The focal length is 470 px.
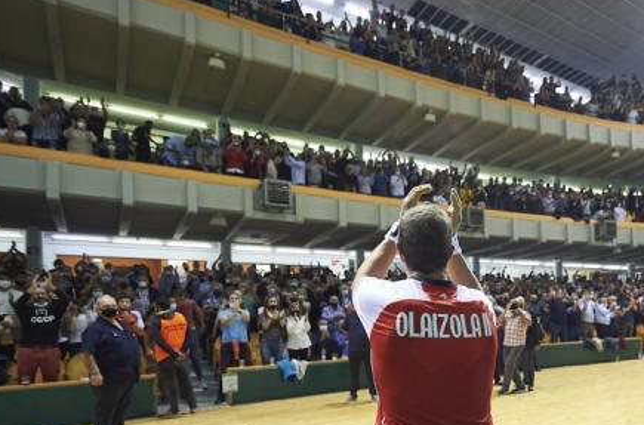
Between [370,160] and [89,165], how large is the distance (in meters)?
8.84

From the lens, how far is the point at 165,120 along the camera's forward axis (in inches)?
625

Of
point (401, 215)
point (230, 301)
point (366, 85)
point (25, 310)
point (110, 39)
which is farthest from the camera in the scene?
point (366, 85)

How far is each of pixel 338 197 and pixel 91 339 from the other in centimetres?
955

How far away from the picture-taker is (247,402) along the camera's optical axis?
25.8 ft

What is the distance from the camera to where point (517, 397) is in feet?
25.4

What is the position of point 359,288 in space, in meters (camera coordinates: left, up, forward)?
(-0.12, -0.25, 1.51)

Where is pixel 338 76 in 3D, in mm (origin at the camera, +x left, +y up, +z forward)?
(-540, 4069, 14701)

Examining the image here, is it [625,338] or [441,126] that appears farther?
[441,126]

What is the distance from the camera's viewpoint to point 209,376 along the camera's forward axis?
369 inches

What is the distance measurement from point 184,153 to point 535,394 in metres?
9.98

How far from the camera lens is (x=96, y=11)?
11555mm

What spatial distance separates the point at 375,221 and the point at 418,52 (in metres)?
6.95

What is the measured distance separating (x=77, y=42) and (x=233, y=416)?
10.3 meters

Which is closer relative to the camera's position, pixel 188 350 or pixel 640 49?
pixel 188 350

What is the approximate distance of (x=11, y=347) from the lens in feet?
23.9

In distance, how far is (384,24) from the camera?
17.7 m

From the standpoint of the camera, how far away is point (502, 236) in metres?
17.3

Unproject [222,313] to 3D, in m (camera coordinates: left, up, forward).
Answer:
(1.74, -1.81, 8.41)

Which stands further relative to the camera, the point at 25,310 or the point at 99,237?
the point at 99,237

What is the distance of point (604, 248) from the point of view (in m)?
19.9

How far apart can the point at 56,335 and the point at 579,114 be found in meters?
21.0

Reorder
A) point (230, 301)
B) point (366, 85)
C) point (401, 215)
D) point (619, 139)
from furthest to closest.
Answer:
point (619, 139)
point (366, 85)
point (230, 301)
point (401, 215)
